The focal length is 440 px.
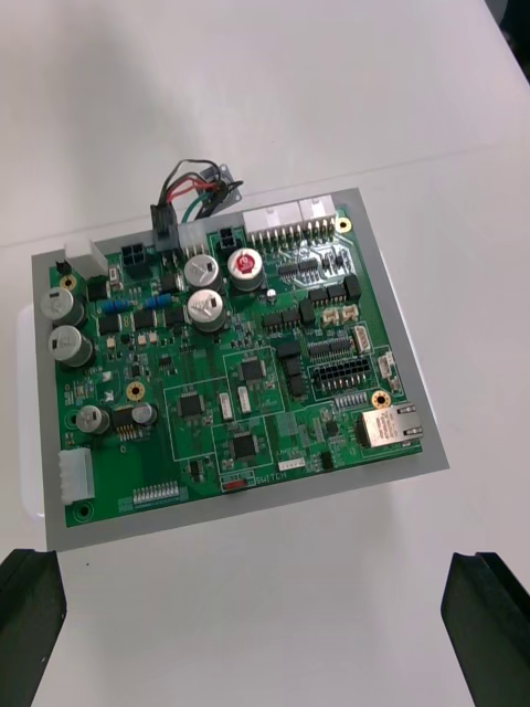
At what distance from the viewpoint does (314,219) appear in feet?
0.774

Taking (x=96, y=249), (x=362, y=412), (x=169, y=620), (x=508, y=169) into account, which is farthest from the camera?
(x=508, y=169)

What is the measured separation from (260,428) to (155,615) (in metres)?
0.207

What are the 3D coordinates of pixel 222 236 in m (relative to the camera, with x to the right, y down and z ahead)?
(-0.020, -0.064, 0.237)

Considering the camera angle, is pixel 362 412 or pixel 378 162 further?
pixel 378 162

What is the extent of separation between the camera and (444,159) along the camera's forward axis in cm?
42.3

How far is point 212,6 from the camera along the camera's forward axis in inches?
20.16

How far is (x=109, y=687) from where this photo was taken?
308 millimetres

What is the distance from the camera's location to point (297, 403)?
0.705 ft

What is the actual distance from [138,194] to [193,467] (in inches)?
12.56

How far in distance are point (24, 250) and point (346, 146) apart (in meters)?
0.332

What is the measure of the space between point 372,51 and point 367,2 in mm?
79

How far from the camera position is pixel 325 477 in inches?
8.08

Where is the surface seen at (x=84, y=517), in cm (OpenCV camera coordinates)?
(-8.3, 7.8, 20.5)

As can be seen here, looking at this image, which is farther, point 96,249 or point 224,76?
point 224,76

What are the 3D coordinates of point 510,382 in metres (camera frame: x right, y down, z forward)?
(0.203, 0.023, 0.348)

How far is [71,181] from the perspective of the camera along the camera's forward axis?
1.440 feet

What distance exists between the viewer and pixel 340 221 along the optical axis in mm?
243

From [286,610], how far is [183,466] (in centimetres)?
18.1

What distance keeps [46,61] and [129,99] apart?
12.4cm

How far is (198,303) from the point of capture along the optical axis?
217 millimetres

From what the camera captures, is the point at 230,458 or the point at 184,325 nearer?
the point at 230,458

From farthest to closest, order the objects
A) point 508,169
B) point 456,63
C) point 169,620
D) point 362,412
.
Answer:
point 456,63, point 508,169, point 169,620, point 362,412
